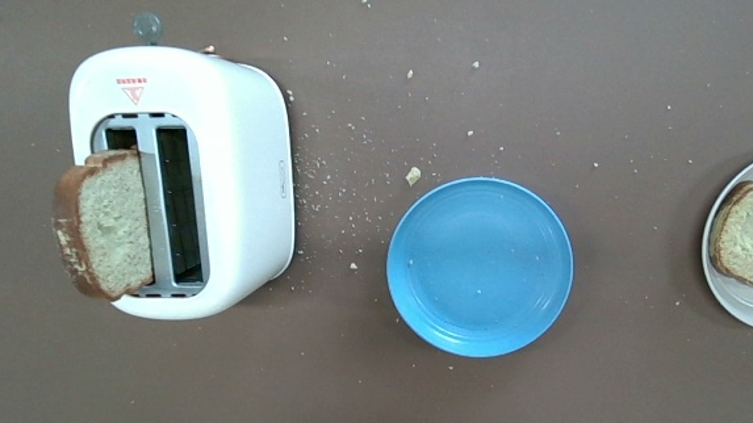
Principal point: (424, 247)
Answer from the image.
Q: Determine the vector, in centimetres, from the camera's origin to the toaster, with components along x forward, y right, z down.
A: [39.2, -16.9, -9.6]
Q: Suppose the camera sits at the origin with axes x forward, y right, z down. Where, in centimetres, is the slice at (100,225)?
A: [36.0, -23.1, -1.6]
